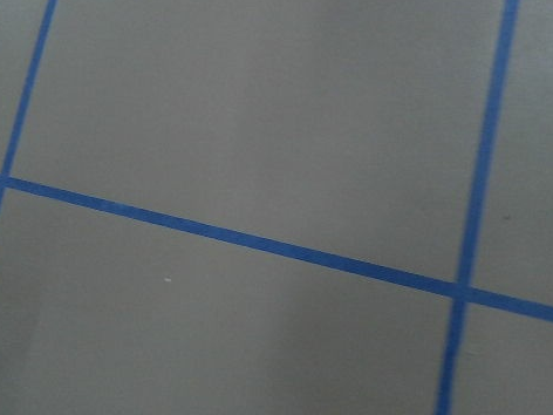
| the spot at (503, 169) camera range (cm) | 38.5 |
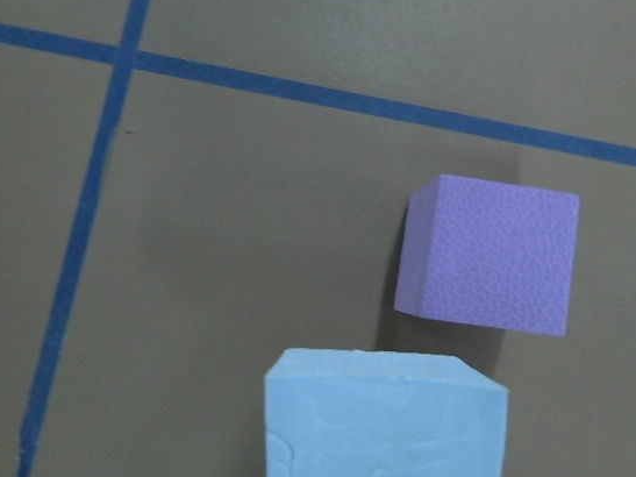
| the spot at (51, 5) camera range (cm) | 27.8 |
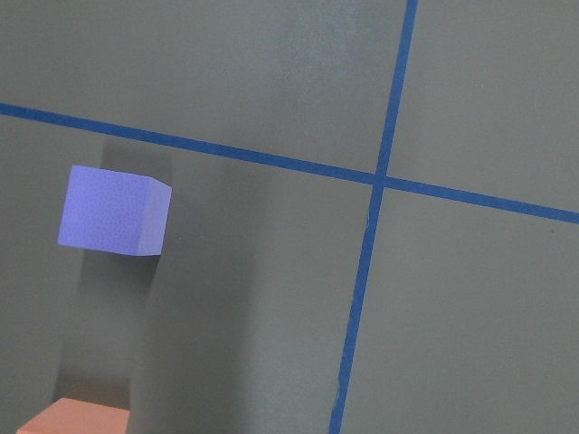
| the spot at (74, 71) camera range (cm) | 37.9 |
